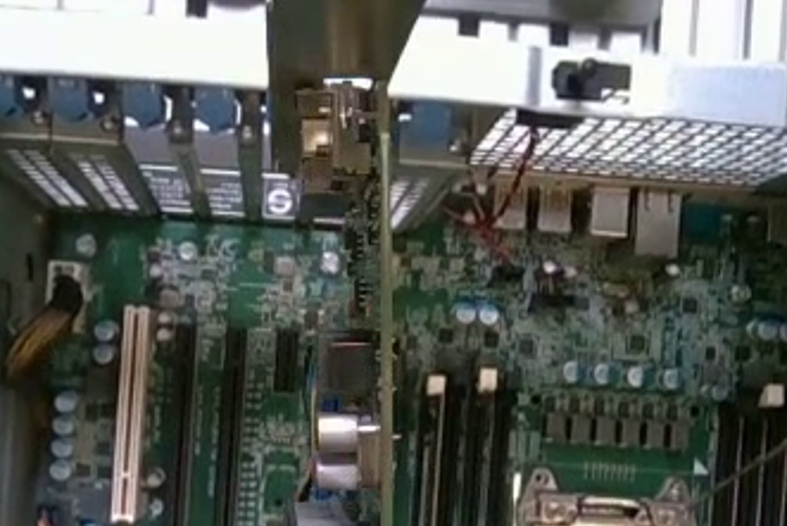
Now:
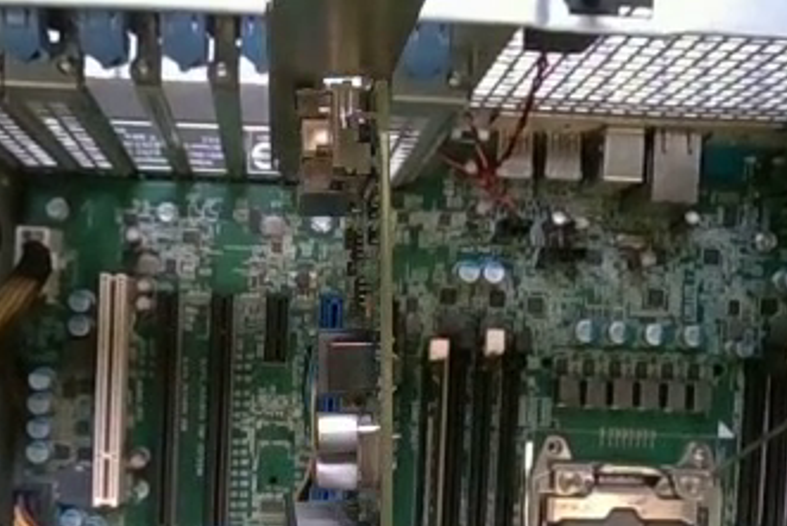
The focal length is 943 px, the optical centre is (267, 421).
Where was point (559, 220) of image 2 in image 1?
[550, 268]
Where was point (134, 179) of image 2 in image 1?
[157, 220]
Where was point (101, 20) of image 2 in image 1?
[142, 86]
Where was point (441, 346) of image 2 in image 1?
[437, 382]
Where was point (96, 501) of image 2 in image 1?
[114, 516]
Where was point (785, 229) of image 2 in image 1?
[759, 282]
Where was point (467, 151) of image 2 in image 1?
[466, 203]
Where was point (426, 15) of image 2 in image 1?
[431, 96]
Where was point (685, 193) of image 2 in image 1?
[666, 248]
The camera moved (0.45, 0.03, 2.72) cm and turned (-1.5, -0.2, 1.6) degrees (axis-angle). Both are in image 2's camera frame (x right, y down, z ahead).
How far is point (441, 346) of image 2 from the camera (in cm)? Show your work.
In image 1: (437, 382)
Lens distortion: small
Without the rotation = (437, 382) rotated by (1.5, 0.2, -1.6) degrees = (439, 352)
Disparity in y = 352 - 346 = 6 px, too small to triangulate
Estimated depth ≈ 33.6 cm
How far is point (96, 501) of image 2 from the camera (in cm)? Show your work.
In image 1: (114, 516)
Lens distortion: small
Without the rotation = (114, 516) rotated by (1.5, 0.2, -1.6) degrees = (120, 495)
Disparity in x = 120 - 96 = 24 px
Pixels from centre = 120 - 267 = -147 px
Depth = (focal length * move right - pixels from centre * move ahead) / disparity = (943 * 0.45 - (-147) * 2.72) / 24 = (424.35 - (-399.84)) / 24 = 824.19 / 24 = 34.3 cm
